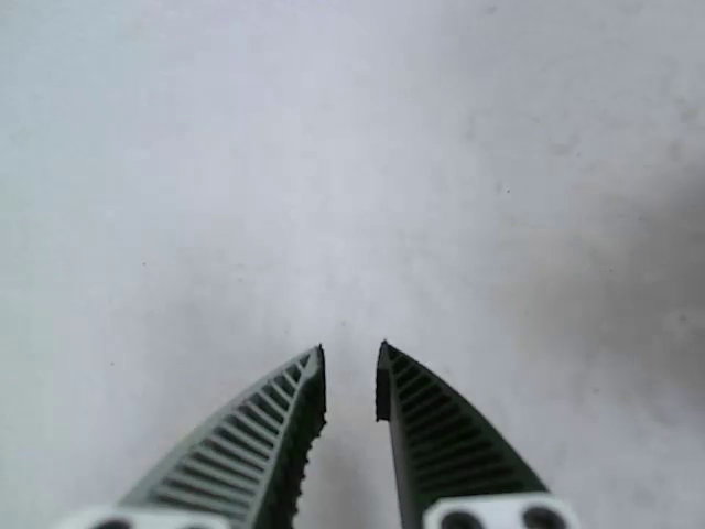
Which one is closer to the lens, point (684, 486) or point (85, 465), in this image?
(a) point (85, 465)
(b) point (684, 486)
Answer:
(b)
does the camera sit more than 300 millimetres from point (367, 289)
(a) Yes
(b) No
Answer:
(b)
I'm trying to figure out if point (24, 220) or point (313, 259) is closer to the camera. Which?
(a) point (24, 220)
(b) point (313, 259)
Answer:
(b)
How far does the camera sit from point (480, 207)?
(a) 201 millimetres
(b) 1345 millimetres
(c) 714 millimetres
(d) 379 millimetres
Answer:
(a)
